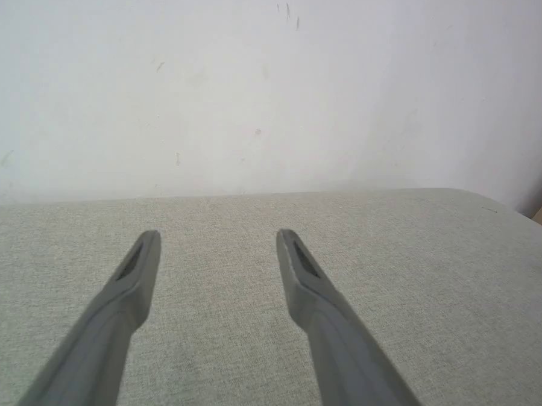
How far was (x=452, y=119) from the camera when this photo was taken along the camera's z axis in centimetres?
64.5

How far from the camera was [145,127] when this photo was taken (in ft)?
1.341

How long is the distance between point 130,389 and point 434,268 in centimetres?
27.2

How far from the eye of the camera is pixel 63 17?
0.975 ft

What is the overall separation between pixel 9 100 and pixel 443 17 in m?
0.644

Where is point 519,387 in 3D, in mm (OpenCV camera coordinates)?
(157, 117, 203)

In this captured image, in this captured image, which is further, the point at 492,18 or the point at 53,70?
the point at 492,18

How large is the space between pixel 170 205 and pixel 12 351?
7.54 inches

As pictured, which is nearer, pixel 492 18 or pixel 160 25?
pixel 160 25

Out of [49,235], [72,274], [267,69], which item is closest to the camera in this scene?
[72,274]

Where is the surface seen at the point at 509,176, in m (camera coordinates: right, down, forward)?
(0.635, -0.073, 0.864)

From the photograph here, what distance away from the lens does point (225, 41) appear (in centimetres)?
38.4

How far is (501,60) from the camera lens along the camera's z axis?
23.66 inches

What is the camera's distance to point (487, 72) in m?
0.605

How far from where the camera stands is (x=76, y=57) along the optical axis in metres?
0.326

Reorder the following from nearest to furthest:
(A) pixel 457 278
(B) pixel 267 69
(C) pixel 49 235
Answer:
1. (C) pixel 49 235
2. (A) pixel 457 278
3. (B) pixel 267 69

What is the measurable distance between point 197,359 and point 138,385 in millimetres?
34

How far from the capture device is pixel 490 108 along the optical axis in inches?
26.34

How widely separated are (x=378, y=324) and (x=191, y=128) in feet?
1.154

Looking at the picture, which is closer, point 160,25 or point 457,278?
point 457,278

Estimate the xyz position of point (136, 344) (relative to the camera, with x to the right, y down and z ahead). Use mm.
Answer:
(-79, 84, 168)

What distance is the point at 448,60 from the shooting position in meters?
0.549

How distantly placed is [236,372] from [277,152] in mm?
400
